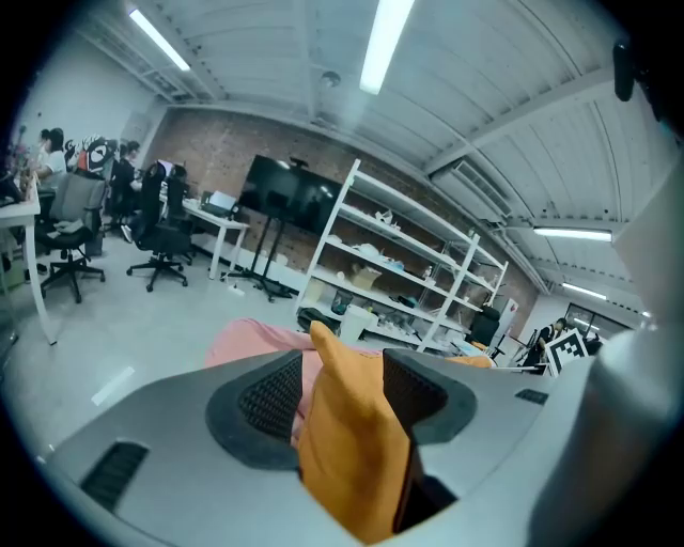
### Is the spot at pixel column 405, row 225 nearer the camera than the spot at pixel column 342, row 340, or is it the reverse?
The spot at pixel column 342, row 340.

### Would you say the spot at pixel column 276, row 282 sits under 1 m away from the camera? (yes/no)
No.

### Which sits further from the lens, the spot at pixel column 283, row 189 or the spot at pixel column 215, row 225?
The spot at pixel column 215, row 225.

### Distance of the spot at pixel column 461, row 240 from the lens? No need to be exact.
About 2.1 m.

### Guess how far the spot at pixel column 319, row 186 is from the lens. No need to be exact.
About 1.9 m.

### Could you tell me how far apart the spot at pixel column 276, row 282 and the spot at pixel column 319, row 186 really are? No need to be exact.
About 1.5 m.

